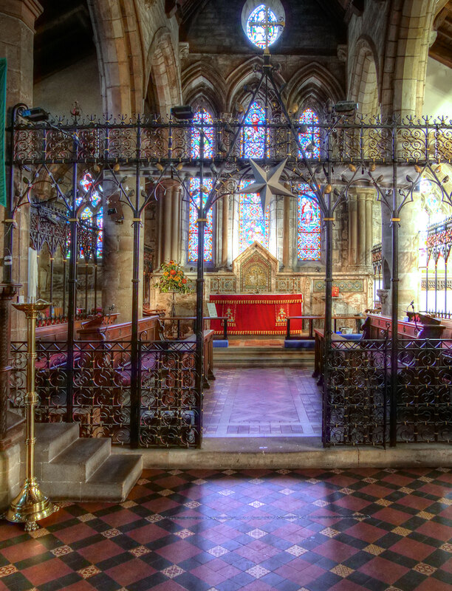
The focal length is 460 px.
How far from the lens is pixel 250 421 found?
5.34m

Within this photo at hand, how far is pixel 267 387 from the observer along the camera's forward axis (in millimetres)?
7223

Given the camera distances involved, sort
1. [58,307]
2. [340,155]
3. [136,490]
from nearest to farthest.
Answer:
[136,490], [340,155], [58,307]

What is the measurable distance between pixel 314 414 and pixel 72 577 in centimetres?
365

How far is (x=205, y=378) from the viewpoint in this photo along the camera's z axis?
24.1 ft

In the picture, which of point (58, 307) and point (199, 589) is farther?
point (58, 307)

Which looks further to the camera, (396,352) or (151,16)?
(151,16)

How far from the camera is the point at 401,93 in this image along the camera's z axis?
9125 mm

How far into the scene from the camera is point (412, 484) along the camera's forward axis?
3836mm

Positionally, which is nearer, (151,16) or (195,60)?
(151,16)

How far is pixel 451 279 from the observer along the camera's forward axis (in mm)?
11312

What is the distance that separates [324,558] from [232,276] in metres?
11.4

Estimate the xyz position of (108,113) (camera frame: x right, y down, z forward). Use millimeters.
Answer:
(-2201, -3422, 8656)

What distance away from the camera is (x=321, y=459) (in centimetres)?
422

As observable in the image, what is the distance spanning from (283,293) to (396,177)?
8.81 meters

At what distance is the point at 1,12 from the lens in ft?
16.0

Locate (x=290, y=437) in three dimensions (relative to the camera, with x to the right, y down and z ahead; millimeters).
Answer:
(639, 1405, 4551)

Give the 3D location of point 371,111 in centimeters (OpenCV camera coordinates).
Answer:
(407, -517, 1292)

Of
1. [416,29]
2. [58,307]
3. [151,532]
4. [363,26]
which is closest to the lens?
[151,532]

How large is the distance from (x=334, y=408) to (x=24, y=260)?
3.66 meters

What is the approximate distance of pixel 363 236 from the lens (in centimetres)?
1391

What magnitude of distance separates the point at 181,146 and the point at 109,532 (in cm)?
337

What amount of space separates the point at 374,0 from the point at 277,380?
27.5 feet
